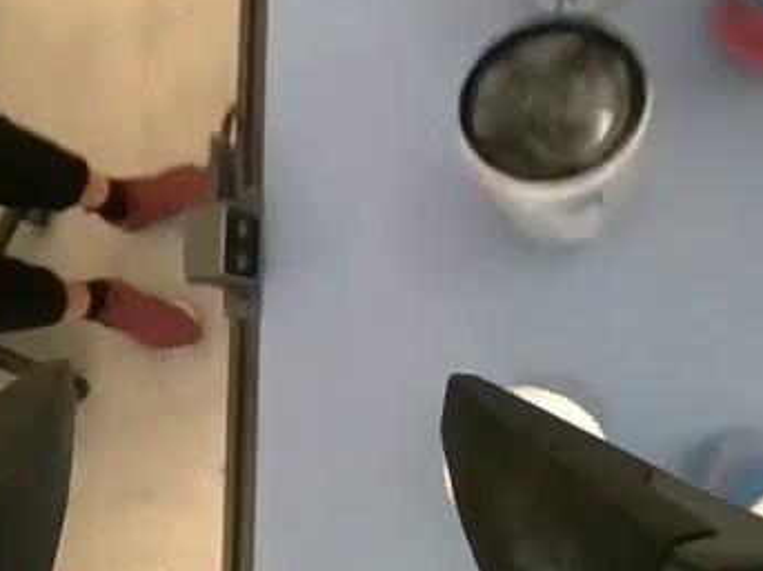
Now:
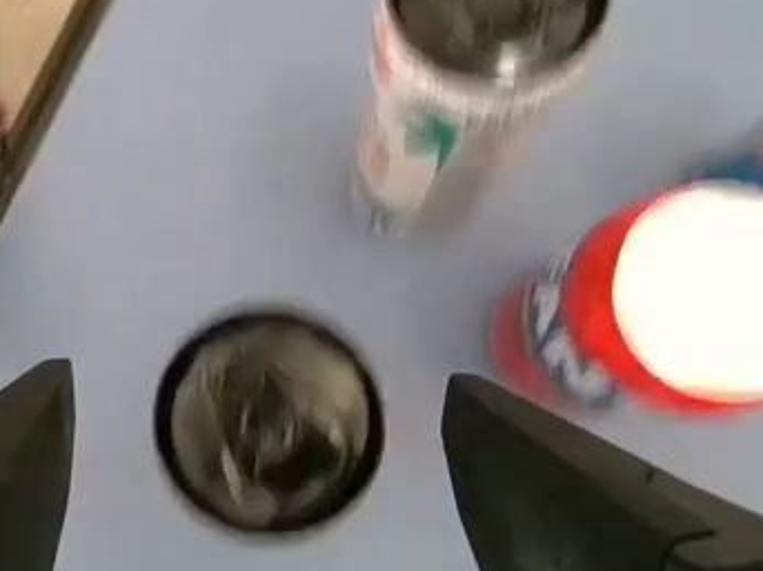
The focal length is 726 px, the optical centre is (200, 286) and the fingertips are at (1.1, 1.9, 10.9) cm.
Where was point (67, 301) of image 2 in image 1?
[341, 201]
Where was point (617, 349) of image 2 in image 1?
out of view
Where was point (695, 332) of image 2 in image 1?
out of view
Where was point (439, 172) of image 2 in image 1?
out of view
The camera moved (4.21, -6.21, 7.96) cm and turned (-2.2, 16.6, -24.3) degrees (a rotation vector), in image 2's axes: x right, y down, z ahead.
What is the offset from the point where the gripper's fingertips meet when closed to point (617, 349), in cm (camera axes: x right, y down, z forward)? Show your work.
In image 1: out of view, so can't triangulate
Estimated depth ~ 19.5 cm
Right of the camera = (x - centre x) * depth / focal length = (617 - 200) * 19.5 / 726 = 11.2 cm
Down from the camera = (y - centre y) * depth / focal length = (349 - 286) * 19.5 / 726 = 1.7 cm
From the fingertips = (right, down, depth) - fingertips = (11.2, 1.7, 19.5) - (1.1, 1.9, 10.9) = (10.1, -0.2, 8.6) cm
Between the fingers? no
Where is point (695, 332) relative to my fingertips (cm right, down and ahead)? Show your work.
In image 1: out of view, so can't triangulate
Estimated depth ~ 18.7 cm
Right of the camera ~ 12.9 cm
Down from the camera ~ 1.2 cm
From the fingertips = (right, down, depth) - fingertips = (12.9, 1.2, 18.7) - (1.1, 1.9, 10.9) = (11.8, -0.7, 7.8) cm
Between the fingers? no
